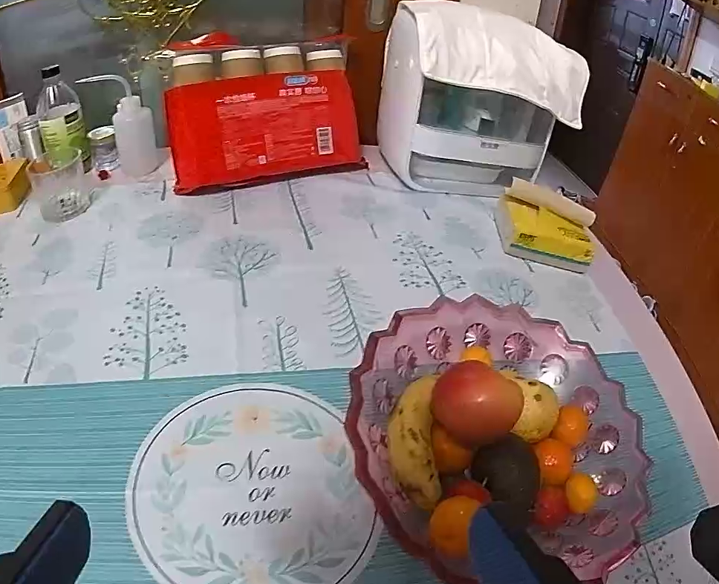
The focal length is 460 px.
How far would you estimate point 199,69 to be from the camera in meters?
0.539

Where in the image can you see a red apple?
[475, 400]

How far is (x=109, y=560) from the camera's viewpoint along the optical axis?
250mm

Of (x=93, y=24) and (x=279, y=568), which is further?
(x=93, y=24)

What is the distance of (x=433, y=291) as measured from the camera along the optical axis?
0.528 meters

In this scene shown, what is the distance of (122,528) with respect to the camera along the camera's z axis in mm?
270

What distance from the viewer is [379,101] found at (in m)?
0.773

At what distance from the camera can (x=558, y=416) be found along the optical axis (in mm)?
355

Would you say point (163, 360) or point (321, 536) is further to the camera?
point (163, 360)

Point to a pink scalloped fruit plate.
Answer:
(469,327)

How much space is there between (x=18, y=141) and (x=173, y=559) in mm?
735

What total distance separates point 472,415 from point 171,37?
714mm

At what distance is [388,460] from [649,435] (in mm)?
338

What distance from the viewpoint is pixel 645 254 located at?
191.8cm

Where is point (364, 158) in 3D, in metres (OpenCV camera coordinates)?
(0.014, -0.221, 0.736)

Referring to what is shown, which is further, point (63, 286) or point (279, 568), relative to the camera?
point (63, 286)

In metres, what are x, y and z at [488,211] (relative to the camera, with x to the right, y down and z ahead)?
(0.206, -0.132, 0.702)

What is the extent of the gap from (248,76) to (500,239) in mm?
412

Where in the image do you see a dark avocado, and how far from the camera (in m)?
[507,468], 0.311 m

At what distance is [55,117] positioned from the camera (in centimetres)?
55.7

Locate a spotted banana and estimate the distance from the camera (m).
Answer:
(411, 444), 0.307 m
